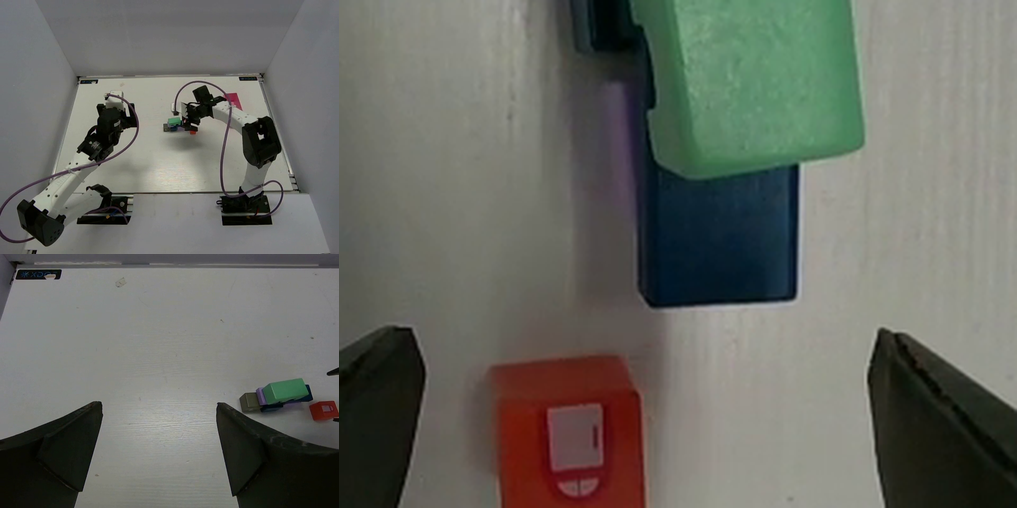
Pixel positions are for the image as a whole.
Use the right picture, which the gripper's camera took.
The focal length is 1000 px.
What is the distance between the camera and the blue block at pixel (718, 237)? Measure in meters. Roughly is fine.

About 0.19 meters from the camera.

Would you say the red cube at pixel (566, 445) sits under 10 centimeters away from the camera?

No

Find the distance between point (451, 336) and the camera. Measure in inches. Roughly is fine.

9 inches or so.

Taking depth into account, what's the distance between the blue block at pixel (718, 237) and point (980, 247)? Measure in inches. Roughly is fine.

Approximately 4 inches.

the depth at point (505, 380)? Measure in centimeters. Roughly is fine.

Estimated at 22 centimeters.

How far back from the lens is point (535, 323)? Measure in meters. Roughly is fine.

Approximately 0.23 meters.

